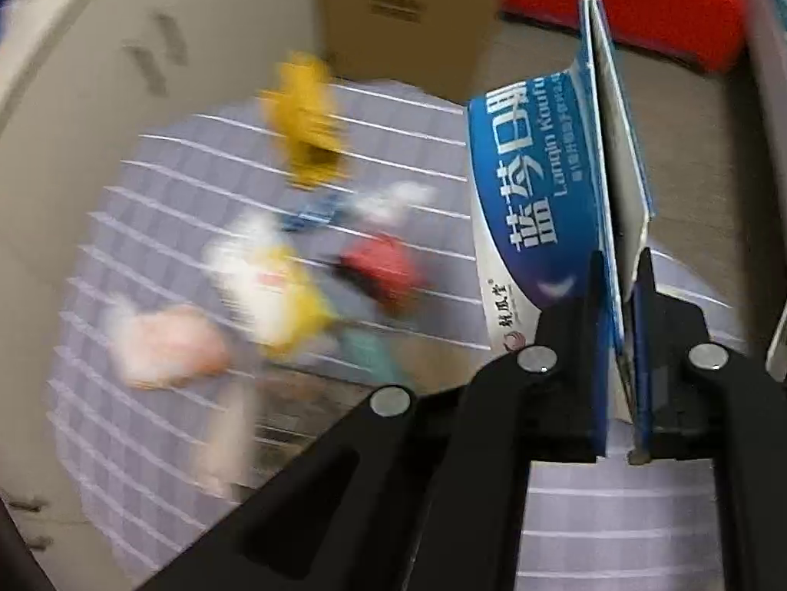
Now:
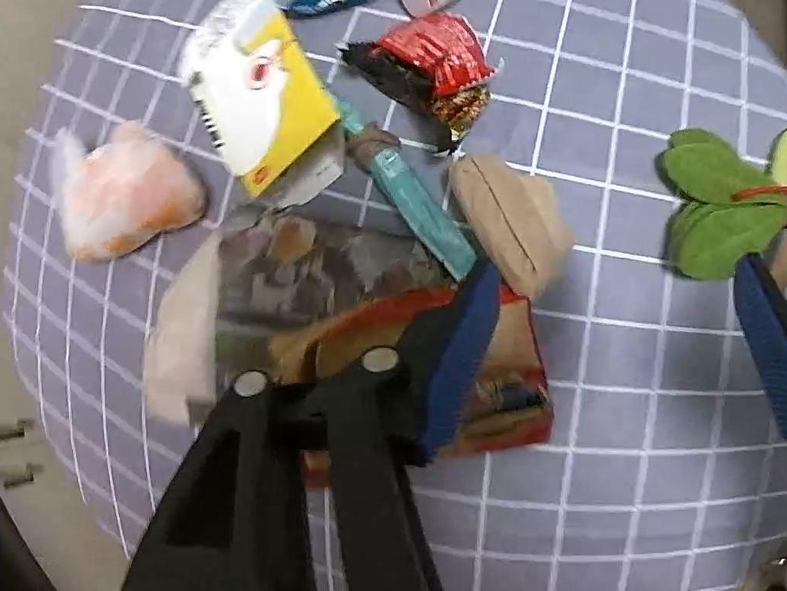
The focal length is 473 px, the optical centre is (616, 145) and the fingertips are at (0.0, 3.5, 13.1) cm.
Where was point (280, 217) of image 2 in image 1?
[295, 372]
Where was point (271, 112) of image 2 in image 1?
[287, 308]
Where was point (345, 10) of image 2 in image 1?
[320, 226]
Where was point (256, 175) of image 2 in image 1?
[284, 348]
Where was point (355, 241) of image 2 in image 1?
[343, 389]
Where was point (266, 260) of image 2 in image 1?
[283, 399]
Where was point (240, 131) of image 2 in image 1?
[268, 317]
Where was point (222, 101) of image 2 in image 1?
[252, 296]
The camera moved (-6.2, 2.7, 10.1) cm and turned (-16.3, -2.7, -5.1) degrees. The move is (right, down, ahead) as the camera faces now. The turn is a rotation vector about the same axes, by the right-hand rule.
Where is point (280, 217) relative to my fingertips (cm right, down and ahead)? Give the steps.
Same point in image 1: (295, 372)
Lens distortion: too large to triangulate
Depth by eye ≈ 16.4 cm
Right of the camera ≈ -14.4 cm
Down from the camera ≈ 3.1 cm
From the fingertips = (right, down, depth) - fingertips = (-14.4, 3.1, 16.4) - (0.0, 3.5, 13.1) = (-14.4, -0.4, 3.3) cm
Would the fingertips close on that exact spot? no
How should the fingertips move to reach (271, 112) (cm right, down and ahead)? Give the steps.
Same point in image 1: (287, 308)
Lens distortion: too large to triangulate
Depth by eye ≈ 15.1 cm
Right of the camera ≈ -13.7 cm
Down from the camera ≈ -1.3 cm
From the fingertips = (right, down, depth) - fingertips = (-13.7, -1.3, 15.1) - (0.0, 3.5, 13.1) = (-13.7, -4.8, 2.0) cm
Would the fingertips close on that exact spot? no
